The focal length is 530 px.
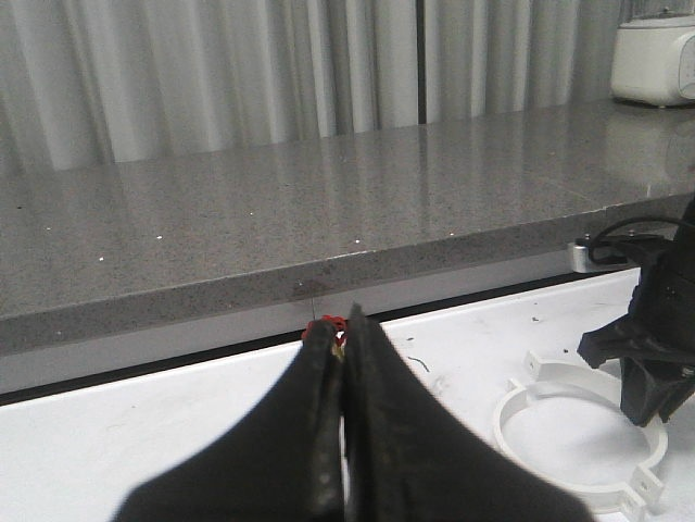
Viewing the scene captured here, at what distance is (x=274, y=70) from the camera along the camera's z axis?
1068 mm

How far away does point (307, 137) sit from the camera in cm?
118.0

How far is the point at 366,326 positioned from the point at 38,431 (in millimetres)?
520

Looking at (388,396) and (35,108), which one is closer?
(388,396)

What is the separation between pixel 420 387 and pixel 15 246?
0.752 metres

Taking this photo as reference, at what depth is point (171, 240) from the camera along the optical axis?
0.669 metres

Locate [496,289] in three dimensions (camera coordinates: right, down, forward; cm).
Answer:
(18.7, 6.6, 67.1)

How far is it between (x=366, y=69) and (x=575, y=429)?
86.0 centimetres

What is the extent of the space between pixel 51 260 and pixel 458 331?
0.488 metres

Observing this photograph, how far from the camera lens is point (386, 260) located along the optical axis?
0.602 metres

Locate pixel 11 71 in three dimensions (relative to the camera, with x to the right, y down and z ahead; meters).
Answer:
(-0.617, -0.303, 0.983)

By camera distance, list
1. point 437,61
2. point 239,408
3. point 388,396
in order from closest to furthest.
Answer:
point 388,396 → point 239,408 → point 437,61

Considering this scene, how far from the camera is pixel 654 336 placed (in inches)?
15.18

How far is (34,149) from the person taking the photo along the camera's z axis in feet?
3.436

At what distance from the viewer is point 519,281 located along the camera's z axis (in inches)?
26.61

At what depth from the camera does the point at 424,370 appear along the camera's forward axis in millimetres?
544

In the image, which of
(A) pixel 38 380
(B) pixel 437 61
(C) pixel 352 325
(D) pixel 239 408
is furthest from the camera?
(B) pixel 437 61

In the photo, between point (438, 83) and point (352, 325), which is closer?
point (352, 325)

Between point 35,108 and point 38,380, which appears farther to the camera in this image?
point 35,108

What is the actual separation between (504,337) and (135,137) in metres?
0.820

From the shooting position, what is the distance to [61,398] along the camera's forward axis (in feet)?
1.799

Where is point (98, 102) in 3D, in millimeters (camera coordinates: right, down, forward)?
(-486, -260, 1043)

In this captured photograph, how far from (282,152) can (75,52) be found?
1.393 ft
